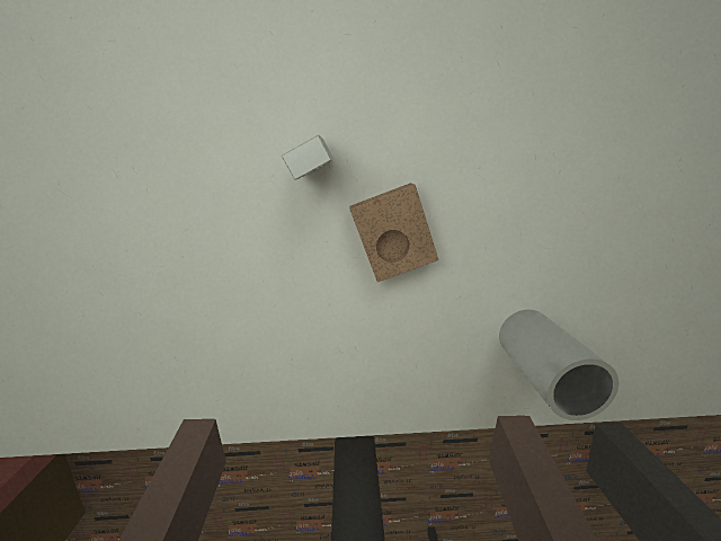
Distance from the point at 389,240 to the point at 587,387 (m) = 0.223
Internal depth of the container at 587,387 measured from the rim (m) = 0.098
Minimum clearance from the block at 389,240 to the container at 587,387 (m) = 0.111
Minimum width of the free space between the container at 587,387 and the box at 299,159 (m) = 0.244
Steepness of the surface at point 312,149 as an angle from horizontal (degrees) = 0
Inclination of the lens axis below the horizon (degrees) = 72
